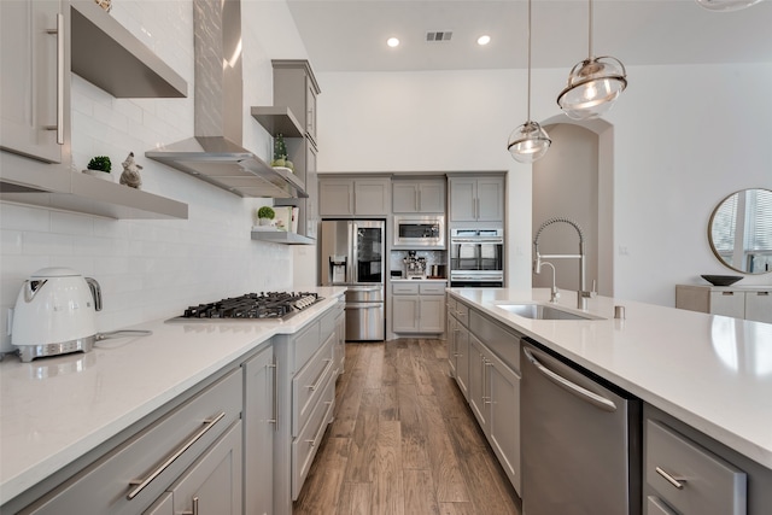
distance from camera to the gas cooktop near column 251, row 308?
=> The camera is 1.46 meters from the gas cooktop near column 251, row 308.
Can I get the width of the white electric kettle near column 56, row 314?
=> Somewhere near 0.23 meters.
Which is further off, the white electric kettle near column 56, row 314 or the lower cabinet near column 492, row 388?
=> The lower cabinet sits farther back.
